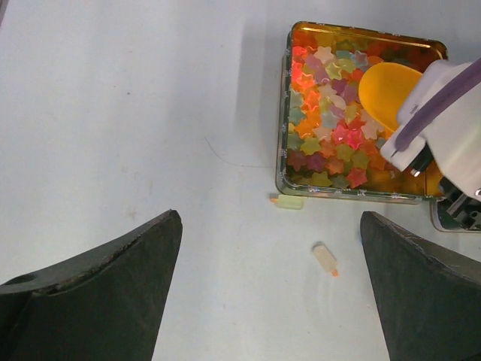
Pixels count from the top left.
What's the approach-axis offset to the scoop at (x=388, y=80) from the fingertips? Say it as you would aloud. Twenty centimetres
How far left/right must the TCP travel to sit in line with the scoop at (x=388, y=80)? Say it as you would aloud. Twelve centimetres right
